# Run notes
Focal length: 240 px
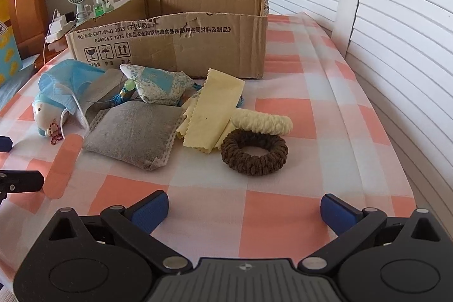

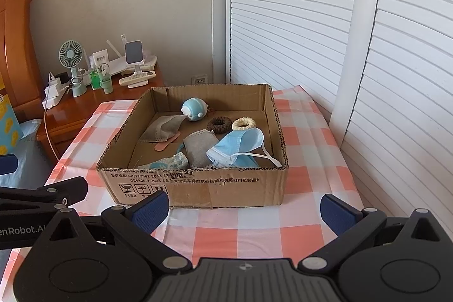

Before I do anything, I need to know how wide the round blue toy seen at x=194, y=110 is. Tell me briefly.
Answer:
Close to 46 millimeters.
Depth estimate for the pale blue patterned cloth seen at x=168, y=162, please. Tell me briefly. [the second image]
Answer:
Approximately 339 millimeters.
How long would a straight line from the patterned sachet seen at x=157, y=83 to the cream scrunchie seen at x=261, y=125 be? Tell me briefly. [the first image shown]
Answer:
approx 99 millimeters
